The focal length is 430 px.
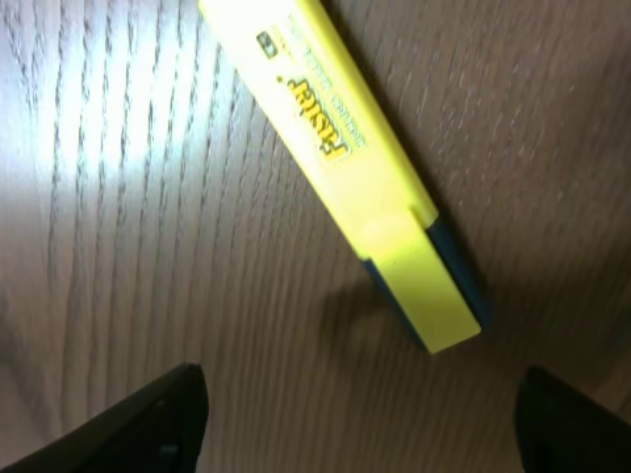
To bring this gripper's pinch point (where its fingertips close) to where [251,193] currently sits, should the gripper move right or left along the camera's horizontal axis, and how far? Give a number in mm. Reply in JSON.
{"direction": "left", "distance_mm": 27}

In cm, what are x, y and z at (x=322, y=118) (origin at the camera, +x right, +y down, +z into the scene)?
(0.2, -2.8, 10.3)

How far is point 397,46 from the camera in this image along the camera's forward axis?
0.107 metres

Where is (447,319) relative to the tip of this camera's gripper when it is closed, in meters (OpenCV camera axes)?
(0.027, -0.011, 0.017)

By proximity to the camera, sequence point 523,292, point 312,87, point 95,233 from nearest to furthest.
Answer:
point 312,87, point 523,292, point 95,233

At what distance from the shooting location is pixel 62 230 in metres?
0.143

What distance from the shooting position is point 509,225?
0.381 ft

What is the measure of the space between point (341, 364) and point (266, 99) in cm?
8.6

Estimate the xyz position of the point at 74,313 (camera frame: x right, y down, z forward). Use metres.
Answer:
(-0.082, 0.026, 0.153)

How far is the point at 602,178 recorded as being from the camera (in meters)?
0.107

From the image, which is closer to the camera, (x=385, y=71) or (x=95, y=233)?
(x=385, y=71)

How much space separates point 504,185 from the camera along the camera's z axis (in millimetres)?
113

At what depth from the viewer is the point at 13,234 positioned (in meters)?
0.147

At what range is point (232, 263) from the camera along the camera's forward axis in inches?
5.38

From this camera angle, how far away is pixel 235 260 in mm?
136

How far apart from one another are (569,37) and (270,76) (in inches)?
2.91

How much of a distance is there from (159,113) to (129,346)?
8.1cm

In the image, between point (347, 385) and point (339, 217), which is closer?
point (339, 217)

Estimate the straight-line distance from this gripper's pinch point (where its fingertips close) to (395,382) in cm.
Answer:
5.1

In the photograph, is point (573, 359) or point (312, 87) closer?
point (312, 87)

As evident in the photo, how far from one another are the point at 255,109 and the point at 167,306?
71 millimetres

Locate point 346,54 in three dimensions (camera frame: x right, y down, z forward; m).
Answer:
(0.008, -0.043, 0.101)

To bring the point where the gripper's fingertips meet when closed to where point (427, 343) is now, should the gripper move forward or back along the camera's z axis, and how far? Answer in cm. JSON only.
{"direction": "forward", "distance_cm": 2.1}

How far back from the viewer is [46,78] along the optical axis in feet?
0.418

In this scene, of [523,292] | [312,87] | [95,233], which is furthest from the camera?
[95,233]

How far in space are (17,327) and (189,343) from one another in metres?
0.064

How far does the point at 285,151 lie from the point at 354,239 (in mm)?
32
